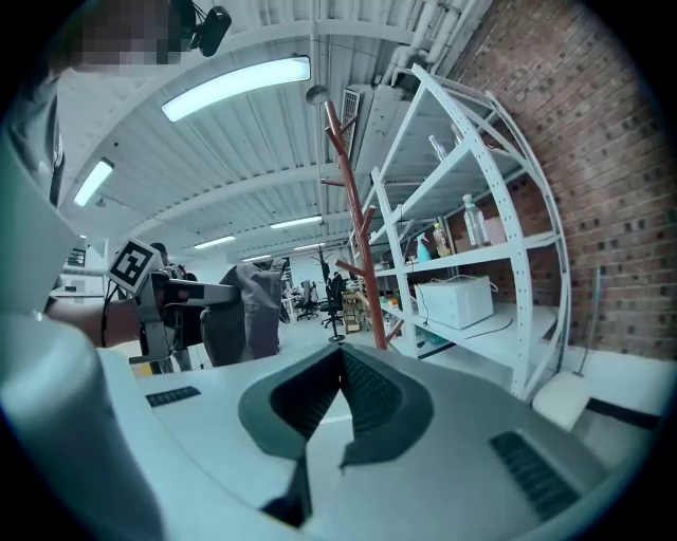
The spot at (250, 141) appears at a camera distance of 59.6 in.
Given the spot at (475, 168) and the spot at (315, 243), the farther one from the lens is the spot at (315, 243).
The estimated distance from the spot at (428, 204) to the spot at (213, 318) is 49.1 in.
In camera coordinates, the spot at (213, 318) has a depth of 7.5 in.
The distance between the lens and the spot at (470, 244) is 25.4 in.
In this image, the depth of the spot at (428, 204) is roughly 38.9 in.
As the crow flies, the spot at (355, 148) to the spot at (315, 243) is 128.3 in.
